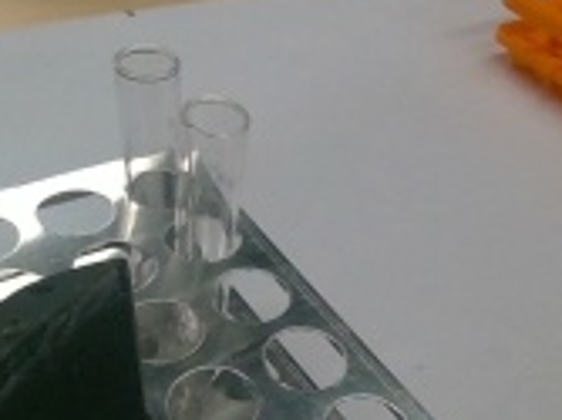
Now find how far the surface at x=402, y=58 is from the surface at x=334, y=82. Roughly 5.7 cm
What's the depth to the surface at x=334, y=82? Roughly 41.2 cm
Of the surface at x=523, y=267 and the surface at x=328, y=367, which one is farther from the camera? The surface at x=523, y=267
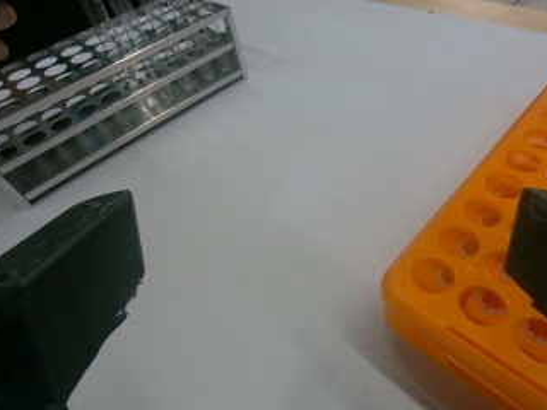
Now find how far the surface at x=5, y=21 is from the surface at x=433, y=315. Roughly 36.8 cm
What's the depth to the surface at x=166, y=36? Roughly 32.6 cm
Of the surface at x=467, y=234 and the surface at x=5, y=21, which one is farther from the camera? The surface at x=5, y=21
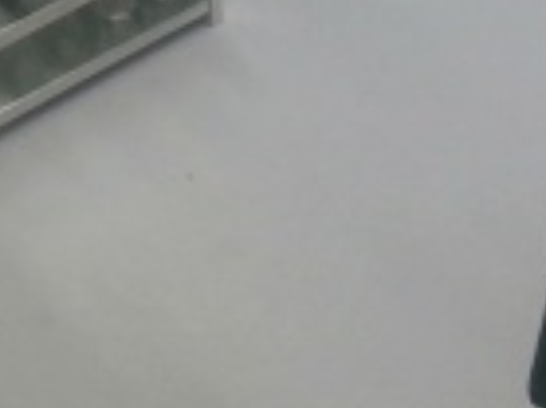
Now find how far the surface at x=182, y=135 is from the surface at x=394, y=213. Roughly 7.5 cm
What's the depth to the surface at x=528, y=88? Roughly 31.5 cm
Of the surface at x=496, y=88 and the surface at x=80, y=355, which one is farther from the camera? The surface at x=496, y=88
